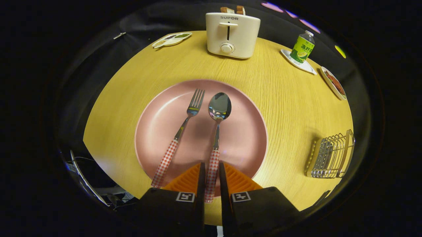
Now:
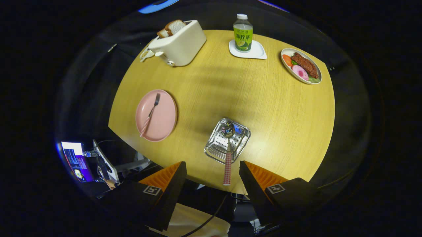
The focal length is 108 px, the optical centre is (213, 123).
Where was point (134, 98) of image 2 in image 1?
[132, 98]
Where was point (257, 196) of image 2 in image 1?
on the gripper
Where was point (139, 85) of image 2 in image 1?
[147, 77]
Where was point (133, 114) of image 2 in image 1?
[127, 129]
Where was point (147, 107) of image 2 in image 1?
[167, 114]
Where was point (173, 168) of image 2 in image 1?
on the gripper
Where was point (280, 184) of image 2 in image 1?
on the gripper
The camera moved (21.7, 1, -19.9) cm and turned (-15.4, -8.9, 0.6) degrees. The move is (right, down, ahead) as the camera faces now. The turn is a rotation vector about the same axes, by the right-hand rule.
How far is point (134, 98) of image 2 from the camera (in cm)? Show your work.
Match in image 1: (132, 98)
Lens distortion: too large to triangulate
Depth by eye ≈ 41.2 cm
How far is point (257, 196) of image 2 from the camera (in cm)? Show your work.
Match in image 1: it moves with the camera, so can't triangulate
Depth by eye ≈ 7.1 cm
